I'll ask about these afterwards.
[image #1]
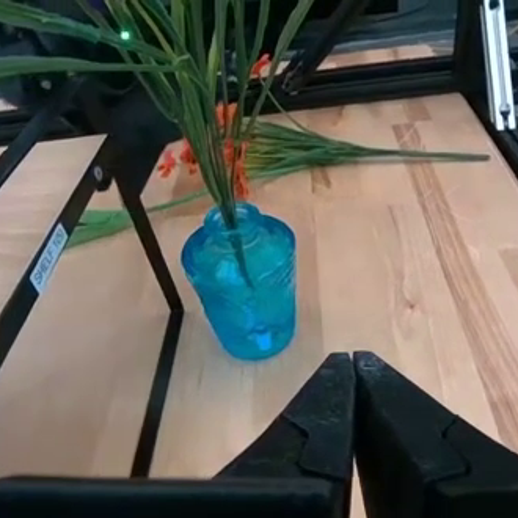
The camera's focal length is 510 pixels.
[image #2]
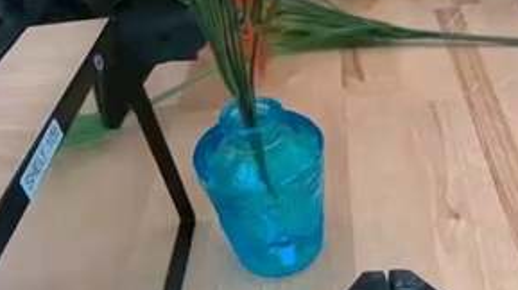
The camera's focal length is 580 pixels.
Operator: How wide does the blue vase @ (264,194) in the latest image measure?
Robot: 6.4 cm
